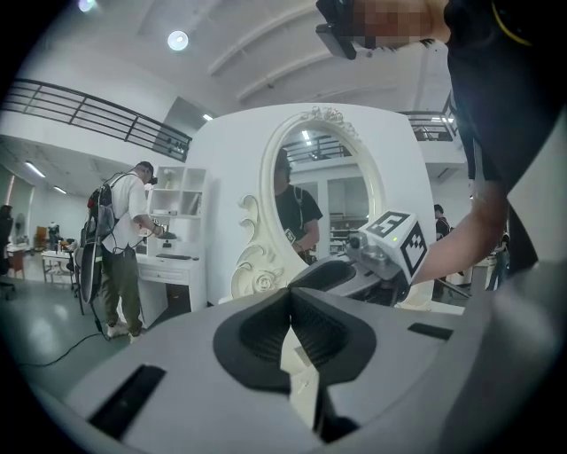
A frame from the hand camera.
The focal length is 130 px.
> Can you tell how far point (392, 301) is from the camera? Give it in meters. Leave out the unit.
0.145
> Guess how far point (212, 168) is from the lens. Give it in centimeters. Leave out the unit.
189.1
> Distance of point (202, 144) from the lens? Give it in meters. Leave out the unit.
2.380
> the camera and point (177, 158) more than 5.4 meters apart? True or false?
false
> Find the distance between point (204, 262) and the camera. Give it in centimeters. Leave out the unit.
152.8
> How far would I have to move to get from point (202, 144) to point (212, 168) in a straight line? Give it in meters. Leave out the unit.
1.169
